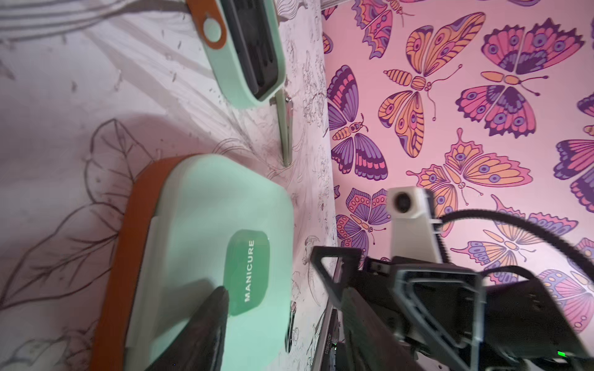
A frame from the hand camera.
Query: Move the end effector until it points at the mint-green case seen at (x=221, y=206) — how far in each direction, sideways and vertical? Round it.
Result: Left by 3 cm and up by 3 cm
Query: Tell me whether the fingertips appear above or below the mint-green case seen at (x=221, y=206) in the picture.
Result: Below
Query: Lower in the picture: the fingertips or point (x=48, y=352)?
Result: Point (x=48, y=352)
